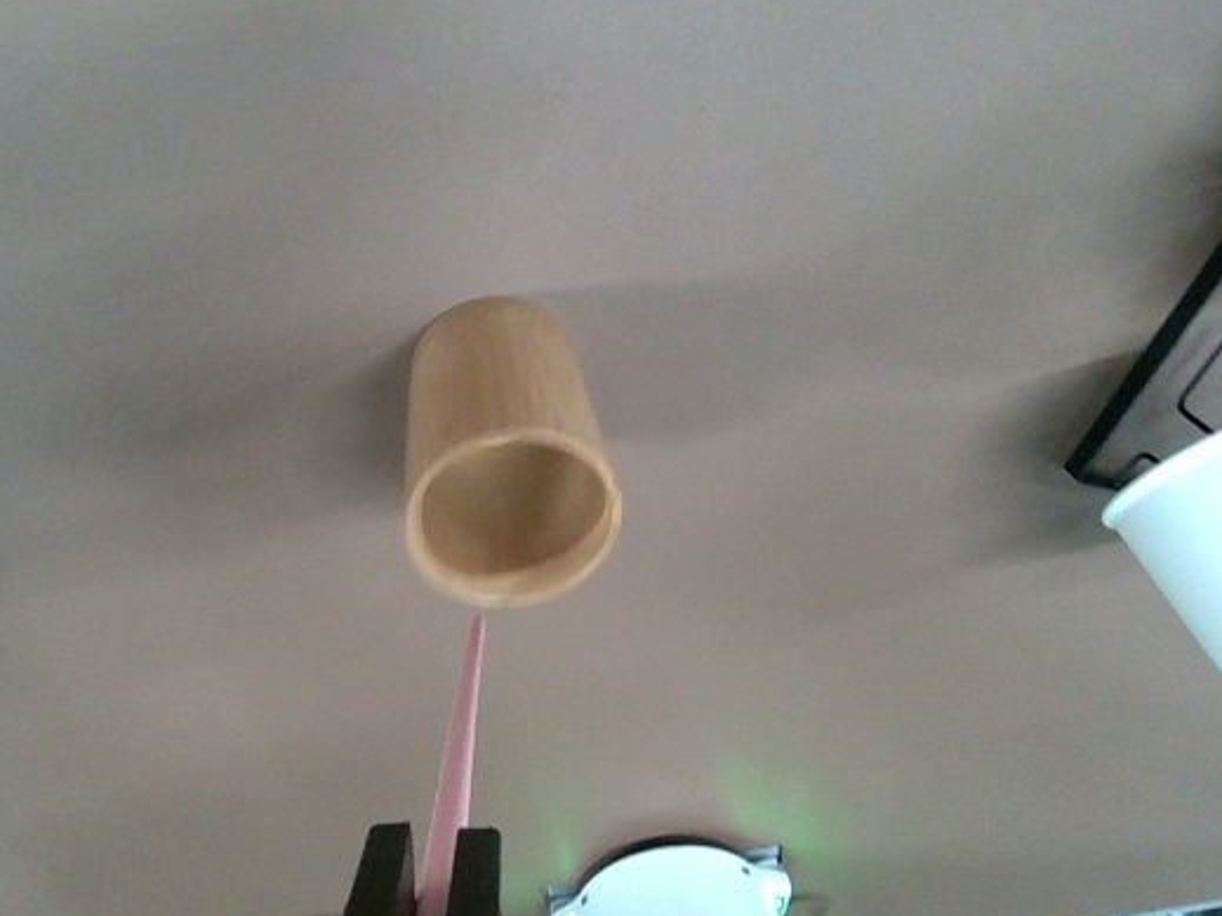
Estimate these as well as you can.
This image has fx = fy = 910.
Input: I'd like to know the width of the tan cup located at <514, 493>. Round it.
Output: Roughly 8 cm.
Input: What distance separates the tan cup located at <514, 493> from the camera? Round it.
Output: Roughly 41 cm.
